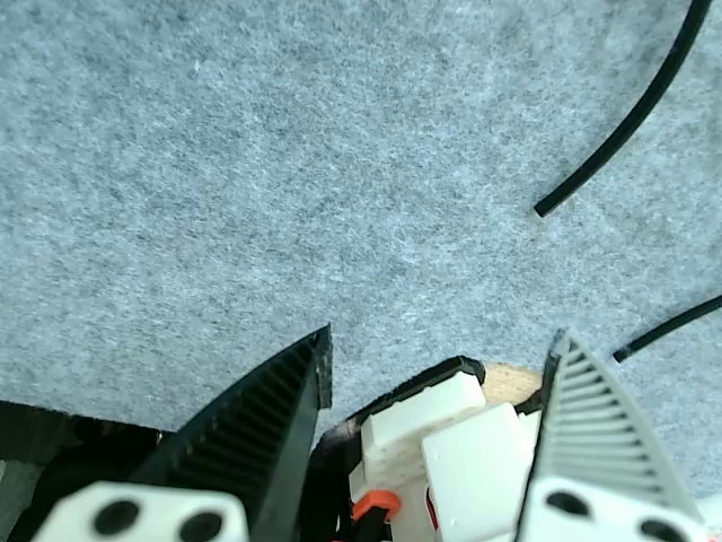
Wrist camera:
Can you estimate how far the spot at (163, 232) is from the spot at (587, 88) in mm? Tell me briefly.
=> 139 millimetres
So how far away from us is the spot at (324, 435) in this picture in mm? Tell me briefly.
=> Approximately 233 millimetres.
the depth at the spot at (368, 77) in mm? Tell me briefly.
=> Roughly 144 millimetres from the viewpoint.
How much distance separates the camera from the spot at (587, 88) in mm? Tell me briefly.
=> Roughly 152 millimetres.
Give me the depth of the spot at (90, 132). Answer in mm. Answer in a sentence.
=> It's about 145 millimetres away.
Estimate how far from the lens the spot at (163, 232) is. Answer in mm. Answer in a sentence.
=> It's about 166 millimetres away.
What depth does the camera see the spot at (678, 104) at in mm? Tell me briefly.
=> 158 millimetres from the camera.
